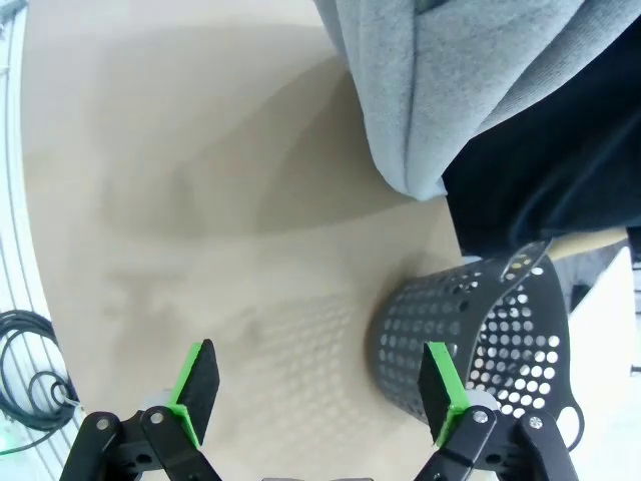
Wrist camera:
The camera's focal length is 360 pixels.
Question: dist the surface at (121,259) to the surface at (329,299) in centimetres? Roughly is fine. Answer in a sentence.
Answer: The Euclidean distance from the surface at (121,259) to the surface at (329,299) measures 26 cm.

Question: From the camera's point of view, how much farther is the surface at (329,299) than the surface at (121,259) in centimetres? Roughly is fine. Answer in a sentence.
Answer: Behind the surface at (121,259), at a greater camera distance, sits the surface at (329,299), by 11 cm.

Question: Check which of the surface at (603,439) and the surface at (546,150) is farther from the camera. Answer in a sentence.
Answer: Of the surface at (603,439) and the surface at (546,150), the one sitting further away is the surface at (603,439).

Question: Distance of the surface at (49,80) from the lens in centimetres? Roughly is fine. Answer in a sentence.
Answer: Along the camera's viewing axis, the surface at (49,80) is 31 cm out.

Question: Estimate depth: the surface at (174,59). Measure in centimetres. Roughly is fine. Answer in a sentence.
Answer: The camera sees the surface at (174,59) at a depth of 39 cm.

